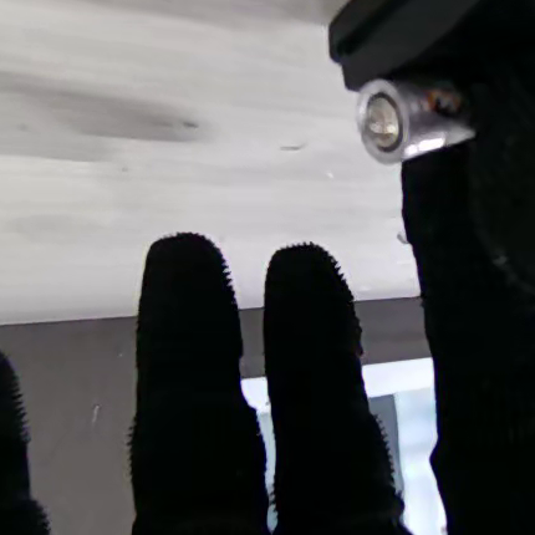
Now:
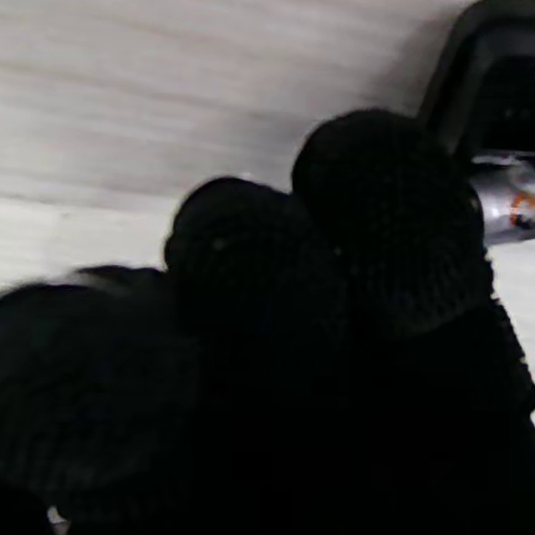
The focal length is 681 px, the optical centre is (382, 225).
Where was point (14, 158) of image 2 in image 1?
out of view
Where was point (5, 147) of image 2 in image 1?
out of view
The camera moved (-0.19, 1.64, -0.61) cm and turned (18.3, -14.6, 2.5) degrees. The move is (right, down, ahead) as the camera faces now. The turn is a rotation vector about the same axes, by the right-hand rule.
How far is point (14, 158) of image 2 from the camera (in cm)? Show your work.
Same point in image 1: out of view, so can't triangulate
Estimated depth ≈ 9.7 cm
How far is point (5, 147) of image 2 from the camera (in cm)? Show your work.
Same point in image 1: out of view, so can't triangulate
Estimated depth ≈ 9.5 cm
